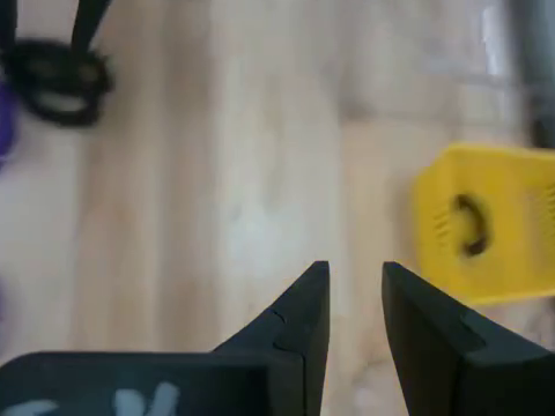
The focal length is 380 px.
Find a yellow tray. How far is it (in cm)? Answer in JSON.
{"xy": [508, 247], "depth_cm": 34.5}
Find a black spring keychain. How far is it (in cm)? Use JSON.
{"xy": [50, 67], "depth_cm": 21.6}
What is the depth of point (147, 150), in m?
0.239
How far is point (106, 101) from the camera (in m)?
0.234
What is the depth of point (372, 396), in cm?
27.1
